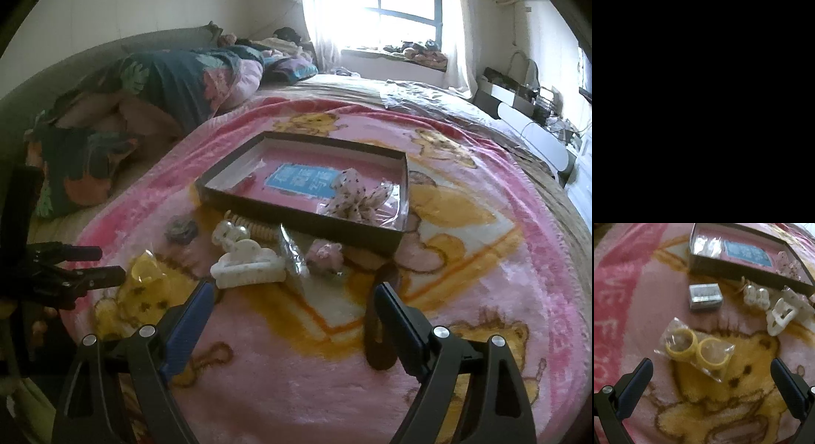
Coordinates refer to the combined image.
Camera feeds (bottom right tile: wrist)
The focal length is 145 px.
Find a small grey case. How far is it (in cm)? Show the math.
Pixel: (705, 296)
Opposite edges: (689, 298), (722, 297)
Size in pixels = sqrt((722 - 689)**2 + (298 - 297)**2) = 33 px
Physical size ~ 4.4 cm
Depth = focal length * physical size / size in pixels = 145 * 4.4 / 33 = 19.3 cm
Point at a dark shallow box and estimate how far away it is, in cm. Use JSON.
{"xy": [741, 274], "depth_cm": 24.2}
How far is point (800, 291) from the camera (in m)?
0.278
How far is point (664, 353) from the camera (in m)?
0.159
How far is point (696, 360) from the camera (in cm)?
15.6
